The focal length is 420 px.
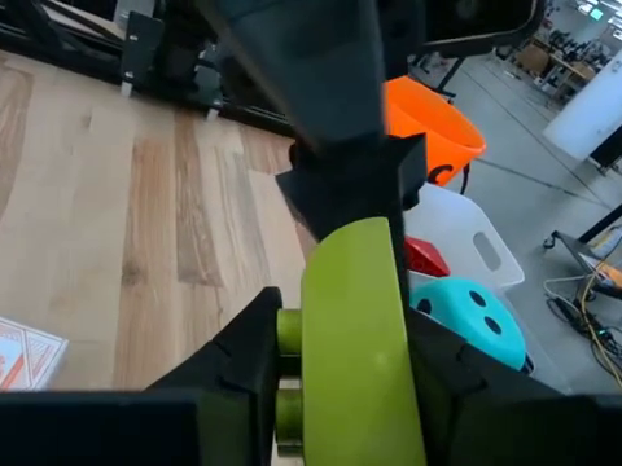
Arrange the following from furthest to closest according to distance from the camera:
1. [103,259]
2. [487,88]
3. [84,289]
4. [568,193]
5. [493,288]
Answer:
1. [487,88]
2. [568,193]
3. [493,288]
4. [103,259]
5. [84,289]

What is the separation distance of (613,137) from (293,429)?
6.016m

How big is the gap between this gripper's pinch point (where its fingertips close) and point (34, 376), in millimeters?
201

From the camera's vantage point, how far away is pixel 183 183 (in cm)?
42.8

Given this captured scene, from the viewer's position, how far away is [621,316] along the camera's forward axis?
119.01 inches

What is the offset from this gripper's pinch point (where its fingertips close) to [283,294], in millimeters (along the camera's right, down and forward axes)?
(-30, 38, 278)

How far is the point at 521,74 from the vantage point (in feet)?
18.368

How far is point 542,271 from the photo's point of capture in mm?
2954

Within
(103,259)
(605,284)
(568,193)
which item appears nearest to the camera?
(103,259)

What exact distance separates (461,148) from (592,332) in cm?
274.3

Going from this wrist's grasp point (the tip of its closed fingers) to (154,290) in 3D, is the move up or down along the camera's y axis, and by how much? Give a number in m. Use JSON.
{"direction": "down", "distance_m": 0.026}

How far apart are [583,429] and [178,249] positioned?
1.158 ft

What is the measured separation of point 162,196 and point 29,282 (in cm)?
15.1

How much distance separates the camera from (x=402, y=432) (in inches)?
2.74

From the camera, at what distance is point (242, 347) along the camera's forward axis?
0.072m

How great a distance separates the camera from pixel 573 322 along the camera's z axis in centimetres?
263.9

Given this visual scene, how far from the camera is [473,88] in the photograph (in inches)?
204.12

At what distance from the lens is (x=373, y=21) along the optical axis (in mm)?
79

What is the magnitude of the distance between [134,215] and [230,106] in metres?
0.248

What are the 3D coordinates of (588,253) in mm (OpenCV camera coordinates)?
(2045, 149, 3225)

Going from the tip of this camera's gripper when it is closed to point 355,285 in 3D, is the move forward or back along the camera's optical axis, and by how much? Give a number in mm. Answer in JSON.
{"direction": "back", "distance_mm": 25}

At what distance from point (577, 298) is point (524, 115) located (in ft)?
10.237

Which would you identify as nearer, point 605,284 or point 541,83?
point 605,284

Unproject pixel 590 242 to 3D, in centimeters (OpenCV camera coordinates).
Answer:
(218.1, 7.7, 342.4)

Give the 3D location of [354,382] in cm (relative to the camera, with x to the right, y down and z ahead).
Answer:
(0.7, 2.6, 7.3)

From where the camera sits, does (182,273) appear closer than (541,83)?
Yes

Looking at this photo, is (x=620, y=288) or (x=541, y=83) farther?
(x=541, y=83)
